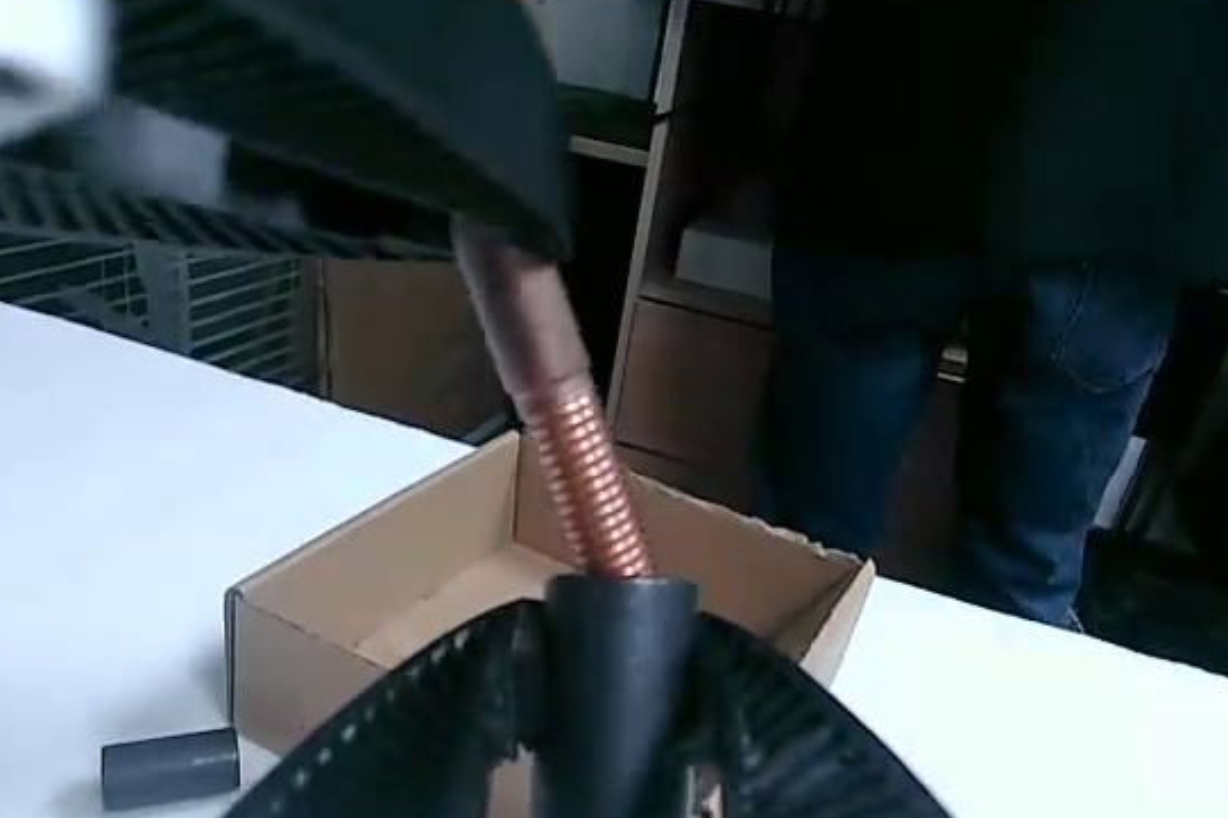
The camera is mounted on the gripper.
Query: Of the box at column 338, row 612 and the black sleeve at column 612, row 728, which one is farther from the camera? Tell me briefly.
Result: Farther: the box
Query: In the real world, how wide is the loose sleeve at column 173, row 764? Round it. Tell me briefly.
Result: Probably around 0.02 m.
